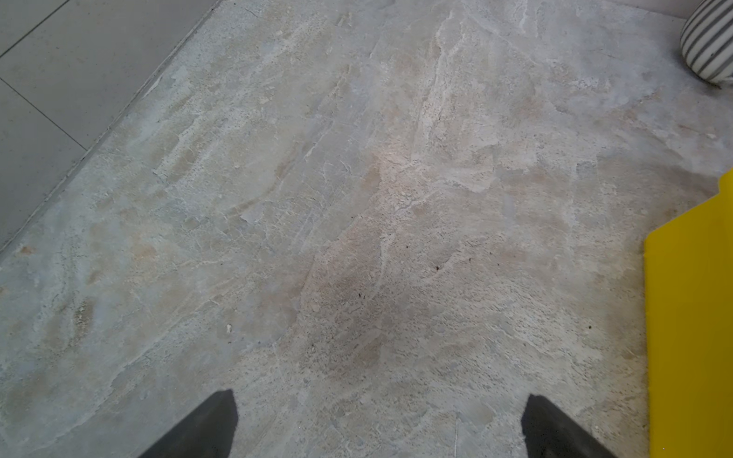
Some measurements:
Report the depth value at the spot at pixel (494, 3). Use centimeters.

34.0 centimeters

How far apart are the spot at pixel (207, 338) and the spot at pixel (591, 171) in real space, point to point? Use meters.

0.315 meters

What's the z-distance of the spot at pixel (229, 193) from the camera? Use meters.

0.247 meters

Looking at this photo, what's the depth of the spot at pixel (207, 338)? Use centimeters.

20.7 centimeters

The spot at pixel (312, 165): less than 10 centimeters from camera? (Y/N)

N

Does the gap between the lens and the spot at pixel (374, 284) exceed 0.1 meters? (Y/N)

Y

